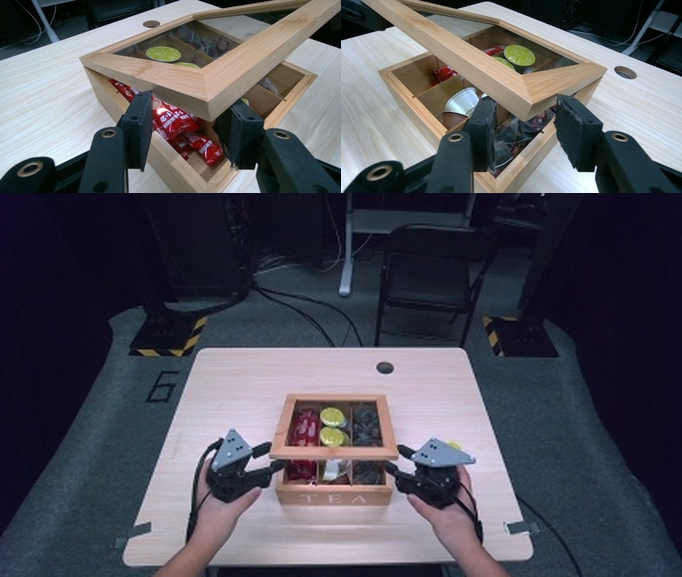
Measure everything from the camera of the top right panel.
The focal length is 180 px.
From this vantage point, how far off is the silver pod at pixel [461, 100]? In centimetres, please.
23.8 cm

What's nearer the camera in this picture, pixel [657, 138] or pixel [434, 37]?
pixel [434, 37]

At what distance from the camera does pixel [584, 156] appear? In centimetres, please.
7.4 cm

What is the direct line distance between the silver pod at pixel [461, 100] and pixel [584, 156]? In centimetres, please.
19.2 cm

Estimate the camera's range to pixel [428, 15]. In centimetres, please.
22.1 cm

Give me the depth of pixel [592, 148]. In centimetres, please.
7.2 cm

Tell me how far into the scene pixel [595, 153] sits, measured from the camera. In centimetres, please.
7.1 cm

